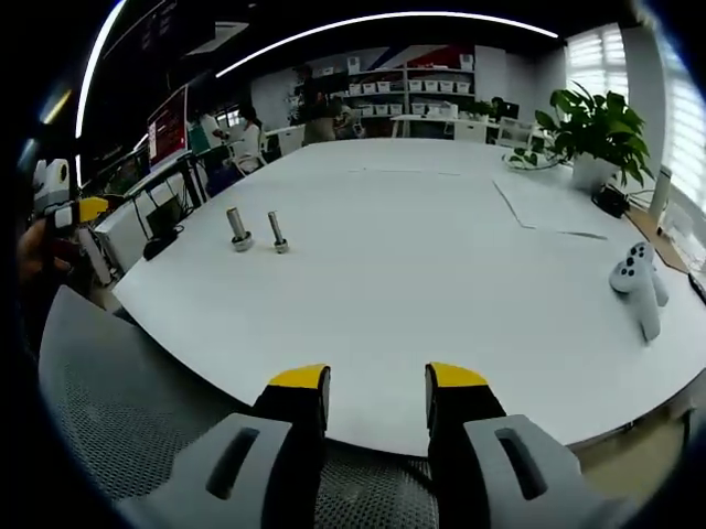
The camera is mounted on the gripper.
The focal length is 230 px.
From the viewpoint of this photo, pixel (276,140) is 329.2 centimeters away.
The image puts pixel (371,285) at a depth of 25.3 centimeters.
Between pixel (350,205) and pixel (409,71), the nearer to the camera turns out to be pixel (350,205).
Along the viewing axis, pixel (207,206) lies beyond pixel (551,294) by 36.8 centimeters.
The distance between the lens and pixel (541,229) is 30.9 centimeters.
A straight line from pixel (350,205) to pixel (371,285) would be 21.9 centimeters long.
